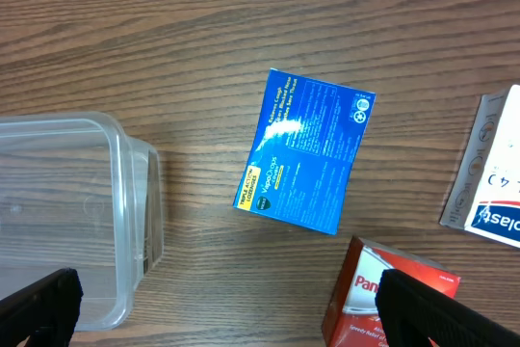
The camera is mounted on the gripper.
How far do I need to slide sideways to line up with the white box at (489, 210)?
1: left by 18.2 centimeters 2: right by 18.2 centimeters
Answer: 2
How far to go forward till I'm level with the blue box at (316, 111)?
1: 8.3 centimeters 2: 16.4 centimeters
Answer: 2
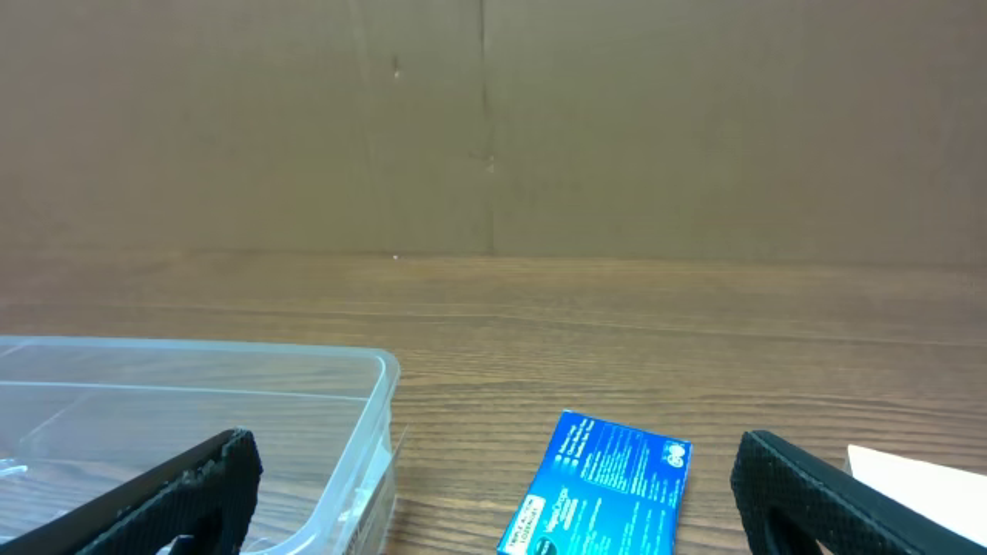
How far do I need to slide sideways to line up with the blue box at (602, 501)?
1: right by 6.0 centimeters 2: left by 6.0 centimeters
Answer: 1
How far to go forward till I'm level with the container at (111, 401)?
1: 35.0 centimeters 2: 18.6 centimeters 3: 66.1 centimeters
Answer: 2
